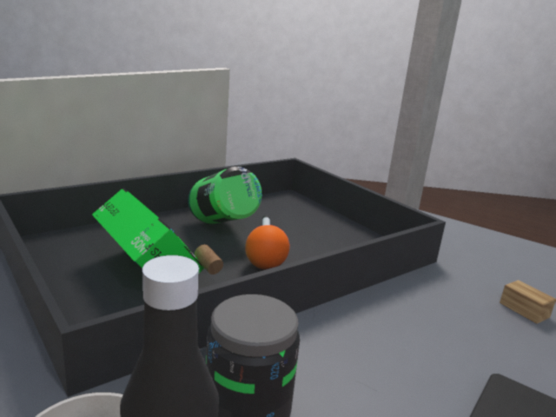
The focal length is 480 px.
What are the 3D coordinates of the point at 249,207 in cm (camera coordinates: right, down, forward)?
(-4.6, -0.2, 78.0)

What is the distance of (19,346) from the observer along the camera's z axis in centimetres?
53.8

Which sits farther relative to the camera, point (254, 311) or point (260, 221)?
point (260, 221)

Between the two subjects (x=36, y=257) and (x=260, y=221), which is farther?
(x=260, y=221)

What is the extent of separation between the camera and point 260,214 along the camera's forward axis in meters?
0.949

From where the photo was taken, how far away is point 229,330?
1.373 ft

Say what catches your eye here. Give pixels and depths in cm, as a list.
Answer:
- box (140, 230): 62.9 cm
- jar (253, 356): 41.0 cm
- block (527, 301): 67.6 cm
- cylinder (208, 259): 63.5 cm

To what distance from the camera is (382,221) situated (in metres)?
0.896

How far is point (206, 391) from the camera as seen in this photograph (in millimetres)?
288

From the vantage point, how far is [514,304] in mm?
693

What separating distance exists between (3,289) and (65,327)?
9.52 inches

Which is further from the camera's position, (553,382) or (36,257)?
(36,257)

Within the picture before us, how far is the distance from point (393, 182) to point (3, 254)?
4.824 ft

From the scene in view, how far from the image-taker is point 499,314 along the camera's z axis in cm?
68.7

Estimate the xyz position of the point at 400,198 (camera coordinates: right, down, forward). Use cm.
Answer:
(48.4, -3.9, 189.8)

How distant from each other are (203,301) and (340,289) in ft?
0.745

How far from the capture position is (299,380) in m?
0.525

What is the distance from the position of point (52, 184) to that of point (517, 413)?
833 mm
